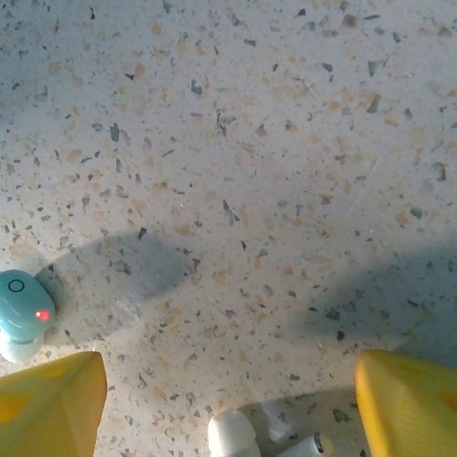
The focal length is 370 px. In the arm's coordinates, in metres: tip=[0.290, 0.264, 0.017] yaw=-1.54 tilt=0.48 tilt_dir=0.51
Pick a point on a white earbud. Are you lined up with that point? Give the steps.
White earbud: at (248, 440)
Going straight down, the gripper lands at: (236, 358)
Offset right in the picture ≈ 0.003 m
Offset up in the picture ≈ -0.022 m
Picture right, in the arm's axes = (cos(yaw), sin(yaw)) = (cos(-1.54), sin(-1.54)) = (0.031, -1.000)
Picture up, in the arm's axes = (-sin(yaw), cos(yaw)) = (1.000, 0.031)
Move = offset right × picture right + offset up × picture up = 0.003 × (0.031, -1.000) + (-0.022) × (1.000, 0.031) = (-0.022, -0.004) m
Goal = tip + move = (0.290, 0.264) + (-0.022, -0.004) = (0.268, 0.260) m
Distance to move = √((-0.022)² + (-0.004)²) = 0.022 m
Lined up (within 0.02 m)? 0.022 ≥ 0.02, so no
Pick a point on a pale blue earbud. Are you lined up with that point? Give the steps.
Pale blue earbud: at (19, 308)
Going straight down, the gripper lands at: (236, 358)
Offset right in the picture ≈ -0.059 m
Offset up in the picture ≈ 0.014 m
Picture right, in the arm's axes = (cos(yaw), sin(yaw)) = (cos(-1.54), sin(-1.54)) = (0.031, -1.000)
Picture up, in the arm's axes = (-sin(yaw), cos(yaw)) = (1.000, 0.031)
Move = offset right × picture right + offset up × picture up = -0.059 × (0.031, -1.000) + 0.014 × (1.000, 0.031) = (0.012, 0.059) m
Goal = tip + move = (0.290, 0.264) + (0.012, 0.059) = (0.302, 0.323) m
Distance to move = √(0.012² + 0.059²) = 0.060 m
Lined up (within 0.02 m)? 0.060 ≥ 0.02, so no
